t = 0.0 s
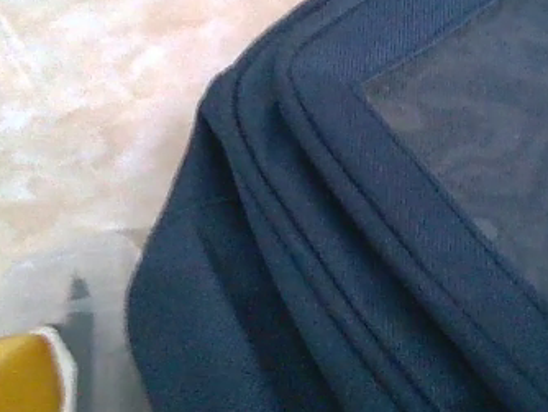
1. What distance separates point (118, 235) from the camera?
0.224 metres.
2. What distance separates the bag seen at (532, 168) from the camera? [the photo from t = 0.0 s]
0.152 metres.
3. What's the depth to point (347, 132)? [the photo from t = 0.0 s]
0.162 metres.
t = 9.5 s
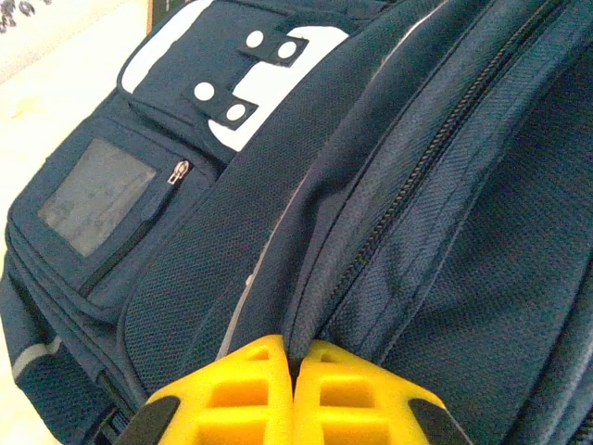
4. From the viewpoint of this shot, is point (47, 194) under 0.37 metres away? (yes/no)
Yes.
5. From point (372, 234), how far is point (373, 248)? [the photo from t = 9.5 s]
0.004 metres.
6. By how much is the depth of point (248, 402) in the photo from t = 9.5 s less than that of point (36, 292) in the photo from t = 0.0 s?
0.139 metres.
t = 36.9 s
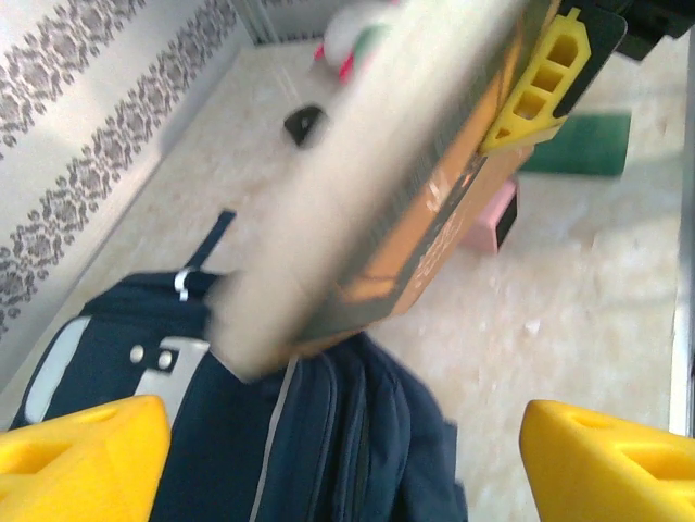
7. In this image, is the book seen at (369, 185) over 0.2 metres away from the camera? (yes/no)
No.
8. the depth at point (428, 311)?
0.413 metres.
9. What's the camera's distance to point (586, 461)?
0.071 metres.
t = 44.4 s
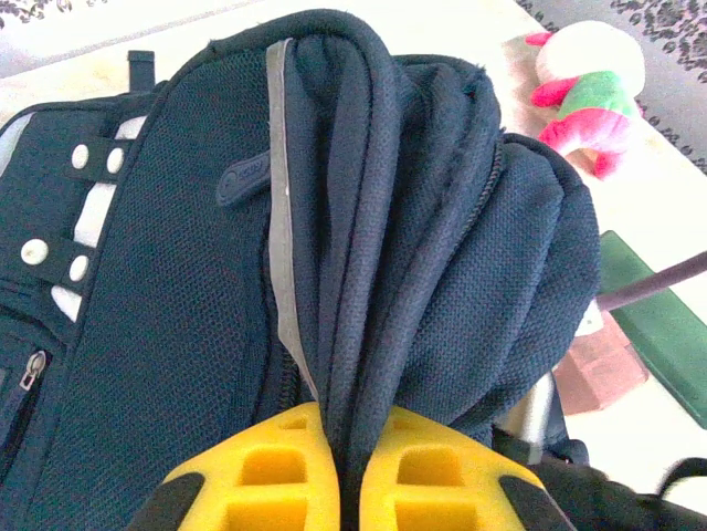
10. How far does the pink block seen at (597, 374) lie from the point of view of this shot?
0.337 metres.
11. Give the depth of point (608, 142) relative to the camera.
0.449 metres.
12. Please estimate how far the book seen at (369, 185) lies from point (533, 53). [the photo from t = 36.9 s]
0.115 metres.
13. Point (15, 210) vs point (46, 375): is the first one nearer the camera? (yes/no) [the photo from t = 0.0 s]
No.
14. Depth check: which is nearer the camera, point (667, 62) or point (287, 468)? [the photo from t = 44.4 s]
Point (287, 468).
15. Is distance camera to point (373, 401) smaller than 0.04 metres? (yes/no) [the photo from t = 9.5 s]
No.
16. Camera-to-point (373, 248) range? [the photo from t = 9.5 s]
0.089 metres.
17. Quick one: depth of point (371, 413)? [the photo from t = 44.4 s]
0.071 metres.
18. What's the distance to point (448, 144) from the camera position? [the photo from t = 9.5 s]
0.091 metres.
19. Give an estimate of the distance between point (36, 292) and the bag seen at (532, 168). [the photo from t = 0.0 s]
0.152 metres.
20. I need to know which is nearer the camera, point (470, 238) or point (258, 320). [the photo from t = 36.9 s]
Point (258, 320).
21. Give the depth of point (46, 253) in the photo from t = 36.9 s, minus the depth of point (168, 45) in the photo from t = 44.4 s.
0.123 metres.
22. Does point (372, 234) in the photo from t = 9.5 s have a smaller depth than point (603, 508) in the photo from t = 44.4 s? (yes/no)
Yes.
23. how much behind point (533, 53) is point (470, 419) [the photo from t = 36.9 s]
0.180 metres.
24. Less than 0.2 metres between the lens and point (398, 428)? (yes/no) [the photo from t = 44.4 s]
Yes.
